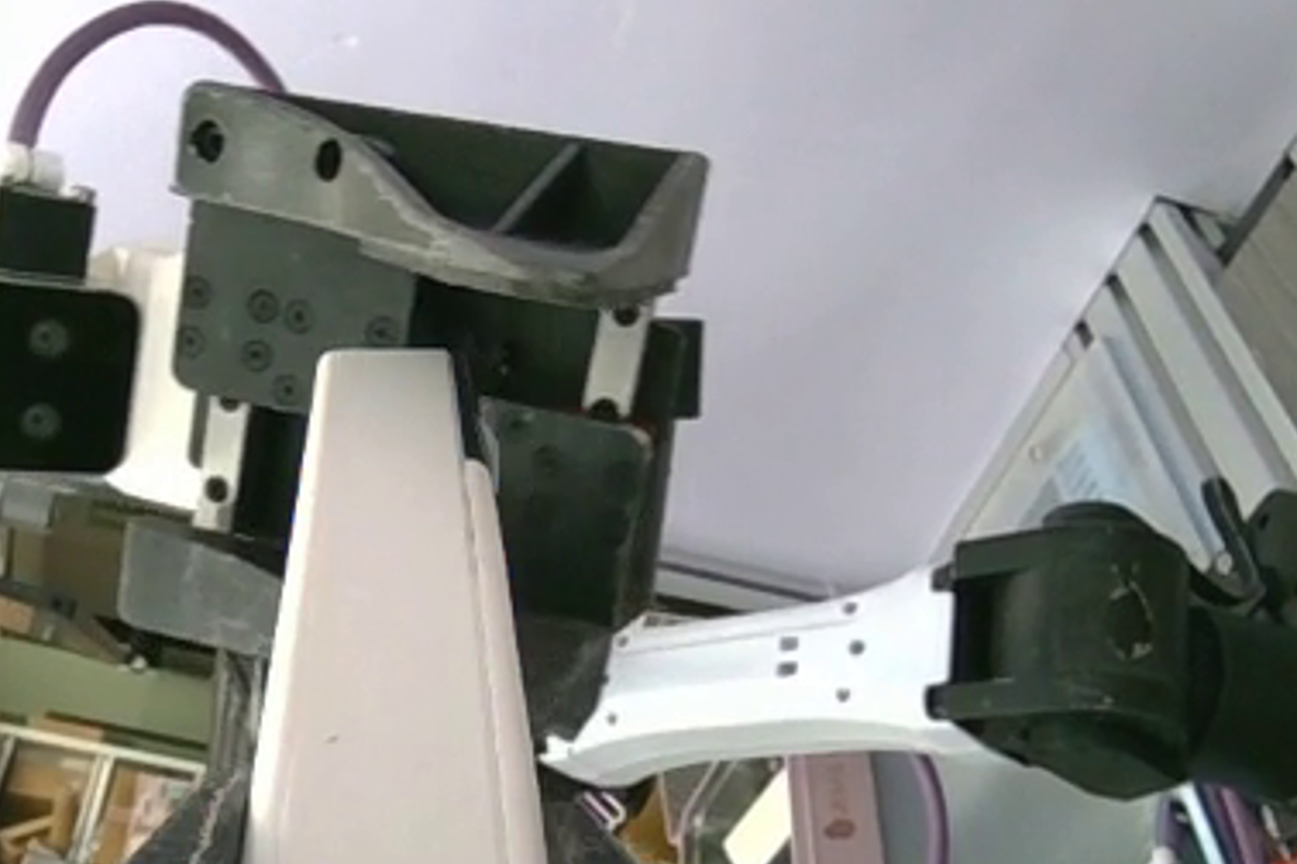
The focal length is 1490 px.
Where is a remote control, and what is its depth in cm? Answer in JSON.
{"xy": [390, 738], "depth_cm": 13.1}
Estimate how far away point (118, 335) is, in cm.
32.3
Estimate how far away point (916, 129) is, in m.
0.71
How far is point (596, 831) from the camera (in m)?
0.12
